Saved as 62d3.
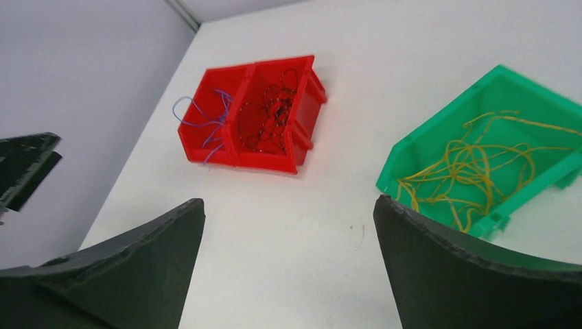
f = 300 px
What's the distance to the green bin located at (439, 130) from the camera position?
32.7 centimetres
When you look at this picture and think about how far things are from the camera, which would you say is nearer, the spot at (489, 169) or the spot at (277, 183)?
the spot at (489, 169)
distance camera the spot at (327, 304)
36.2 centimetres
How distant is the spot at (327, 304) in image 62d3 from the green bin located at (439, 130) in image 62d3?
24.3 centimetres
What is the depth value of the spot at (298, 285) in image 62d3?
38.9 centimetres
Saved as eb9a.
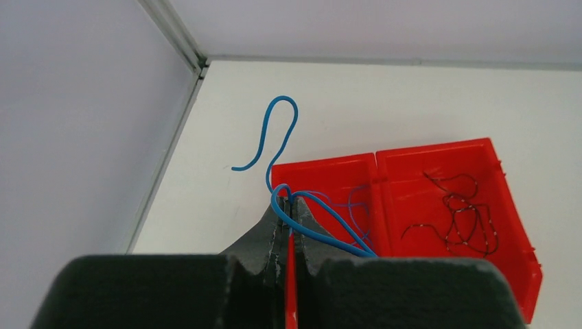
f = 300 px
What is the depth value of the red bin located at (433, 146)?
31.7 centimetres
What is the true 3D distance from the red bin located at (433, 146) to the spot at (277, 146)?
22.3 centimetres
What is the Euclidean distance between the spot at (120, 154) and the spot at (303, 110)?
29.9 centimetres
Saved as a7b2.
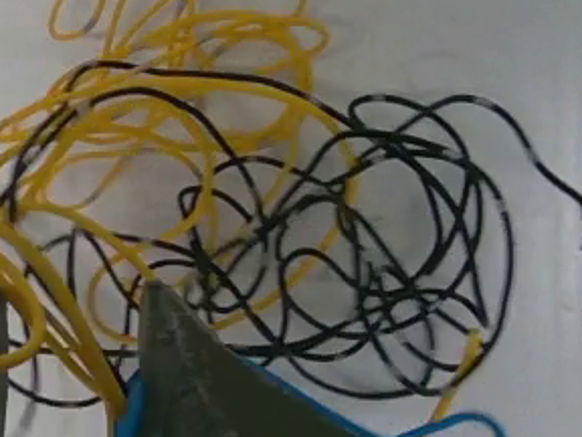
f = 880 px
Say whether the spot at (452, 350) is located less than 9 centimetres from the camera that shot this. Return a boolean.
false
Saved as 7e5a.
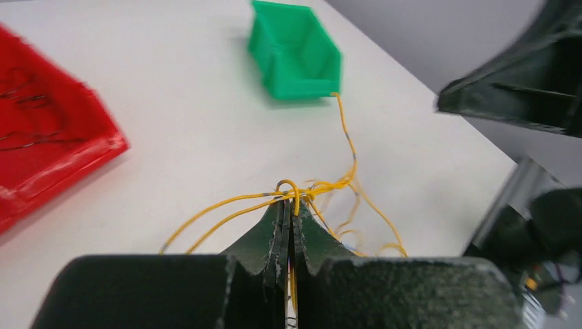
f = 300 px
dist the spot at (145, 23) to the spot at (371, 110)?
42.6 centimetres
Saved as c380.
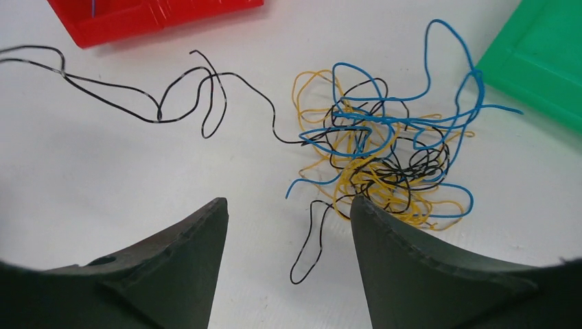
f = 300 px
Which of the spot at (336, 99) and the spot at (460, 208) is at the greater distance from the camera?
the spot at (336, 99)
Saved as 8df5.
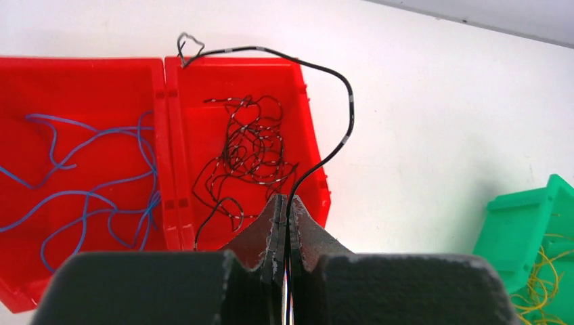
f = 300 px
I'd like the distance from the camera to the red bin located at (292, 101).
27.8 centimetres
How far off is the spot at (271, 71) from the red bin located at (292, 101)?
3.4 centimetres
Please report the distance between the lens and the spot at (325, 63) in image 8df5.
38.4 centimetres
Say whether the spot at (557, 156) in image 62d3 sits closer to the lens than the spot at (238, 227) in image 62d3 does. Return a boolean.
true
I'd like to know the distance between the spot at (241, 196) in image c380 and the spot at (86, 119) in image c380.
24.1 centimetres
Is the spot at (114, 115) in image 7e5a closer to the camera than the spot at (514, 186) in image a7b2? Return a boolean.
false
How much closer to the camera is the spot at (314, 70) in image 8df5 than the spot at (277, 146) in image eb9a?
7.9 centimetres
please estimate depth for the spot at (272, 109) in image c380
30.2 centimetres
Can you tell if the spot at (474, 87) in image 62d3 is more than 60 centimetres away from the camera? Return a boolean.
false
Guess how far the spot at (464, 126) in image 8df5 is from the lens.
42.0 centimetres
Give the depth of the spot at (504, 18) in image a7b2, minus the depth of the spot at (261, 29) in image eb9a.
-30.2 centimetres
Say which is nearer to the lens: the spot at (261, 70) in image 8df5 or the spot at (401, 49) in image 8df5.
the spot at (261, 70) in image 8df5
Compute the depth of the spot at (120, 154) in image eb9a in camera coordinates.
47.2 centimetres
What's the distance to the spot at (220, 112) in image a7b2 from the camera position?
19.5 centimetres
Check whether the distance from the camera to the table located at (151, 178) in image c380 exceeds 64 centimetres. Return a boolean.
false
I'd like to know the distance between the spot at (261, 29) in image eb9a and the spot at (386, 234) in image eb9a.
38.5 centimetres
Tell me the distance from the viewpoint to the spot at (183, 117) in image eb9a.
53.4 centimetres
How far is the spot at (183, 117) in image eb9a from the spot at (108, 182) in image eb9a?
16.1 centimetres
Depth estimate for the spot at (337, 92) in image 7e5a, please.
50.3 centimetres
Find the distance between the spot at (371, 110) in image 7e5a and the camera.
55.8 centimetres
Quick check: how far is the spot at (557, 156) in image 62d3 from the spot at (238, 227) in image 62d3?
41.6 centimetres
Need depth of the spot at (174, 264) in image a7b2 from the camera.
20.0 centimetres
